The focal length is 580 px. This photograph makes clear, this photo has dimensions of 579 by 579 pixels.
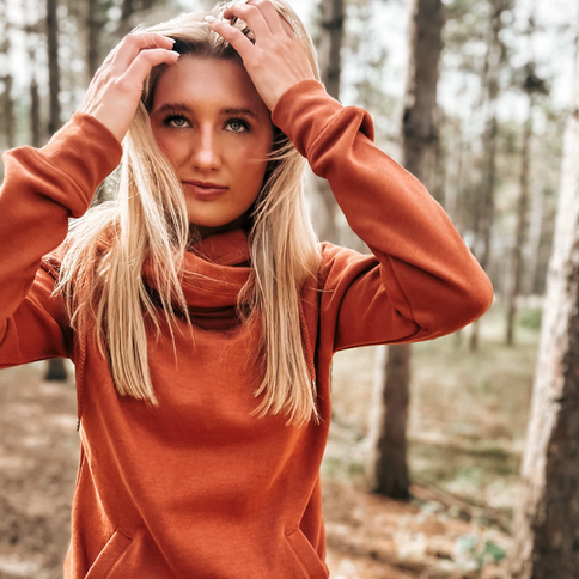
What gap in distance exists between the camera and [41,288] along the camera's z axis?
1.61 meters

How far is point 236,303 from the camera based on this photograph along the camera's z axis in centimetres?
169

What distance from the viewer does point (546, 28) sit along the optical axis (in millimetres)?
13810

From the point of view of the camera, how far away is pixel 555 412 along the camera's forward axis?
360 cm

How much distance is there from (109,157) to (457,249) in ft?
3.02

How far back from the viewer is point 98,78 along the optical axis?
1.61m

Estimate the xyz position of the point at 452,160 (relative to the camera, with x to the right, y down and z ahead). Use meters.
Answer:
(6.90, -5.42, 24.99)

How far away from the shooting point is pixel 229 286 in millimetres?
1659

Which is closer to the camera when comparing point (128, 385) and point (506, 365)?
point (128, 385)

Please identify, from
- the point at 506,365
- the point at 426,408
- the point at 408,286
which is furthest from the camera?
the point at 506,365

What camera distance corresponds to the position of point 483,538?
5.43 metres

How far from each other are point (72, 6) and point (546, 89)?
1214cm

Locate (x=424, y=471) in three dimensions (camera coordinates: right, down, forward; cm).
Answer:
(168, 228, 723)

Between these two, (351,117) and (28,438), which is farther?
(28,438)

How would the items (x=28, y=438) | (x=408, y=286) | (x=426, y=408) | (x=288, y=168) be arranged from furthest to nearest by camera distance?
(x=426, y=408), (x=28, y=438), (x=288, y=168), (x=408, y=286)

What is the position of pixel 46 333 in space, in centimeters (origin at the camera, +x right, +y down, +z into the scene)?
(-68, 12, 161)

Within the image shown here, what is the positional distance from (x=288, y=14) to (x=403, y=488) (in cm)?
559

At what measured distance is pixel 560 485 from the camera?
3.60 meters

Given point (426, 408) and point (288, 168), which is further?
point (426, 408)

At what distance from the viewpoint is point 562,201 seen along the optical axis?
3.65 m

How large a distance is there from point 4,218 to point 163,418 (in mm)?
636

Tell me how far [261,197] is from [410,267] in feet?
1.93

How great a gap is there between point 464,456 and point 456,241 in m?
7.27
